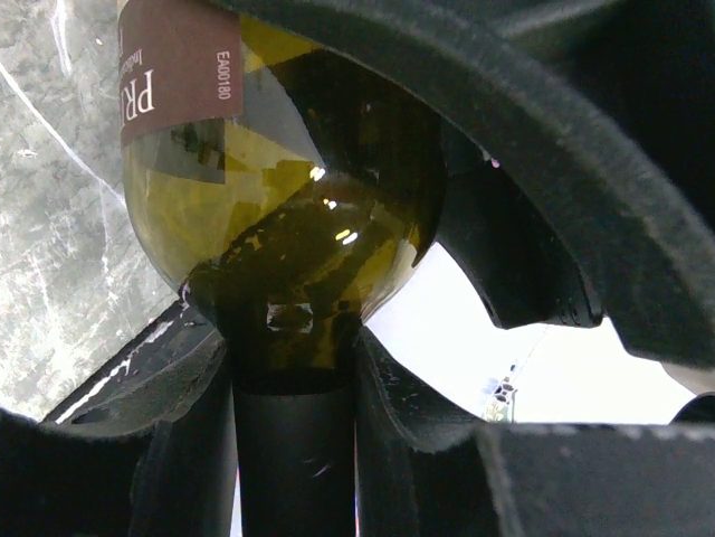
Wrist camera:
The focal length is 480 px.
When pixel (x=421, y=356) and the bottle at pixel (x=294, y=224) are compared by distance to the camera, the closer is the bottle at pixel (x=294, y=224).
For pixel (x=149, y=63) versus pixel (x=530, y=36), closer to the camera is pixel (x=530, y=36).
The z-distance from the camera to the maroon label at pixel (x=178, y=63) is 3.2 inches.
